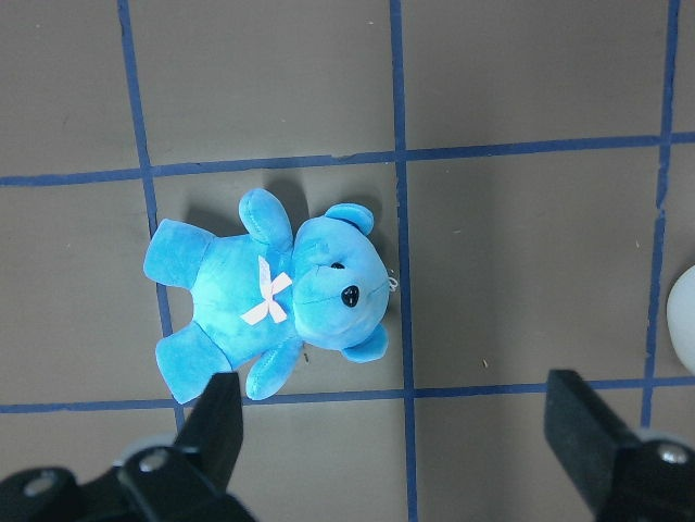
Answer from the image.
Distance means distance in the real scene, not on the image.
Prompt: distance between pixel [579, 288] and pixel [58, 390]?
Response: about 20.4 inches

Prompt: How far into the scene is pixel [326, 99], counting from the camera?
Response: about 17.8 inches

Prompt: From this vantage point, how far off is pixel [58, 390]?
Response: about 19.7 inches

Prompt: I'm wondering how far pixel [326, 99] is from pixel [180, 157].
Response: about 5.7 inches

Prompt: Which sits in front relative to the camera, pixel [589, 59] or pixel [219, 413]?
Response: pixel [219, 413]

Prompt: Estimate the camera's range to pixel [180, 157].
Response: about 18.2 inches

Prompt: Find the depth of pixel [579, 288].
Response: about 18.7 inches

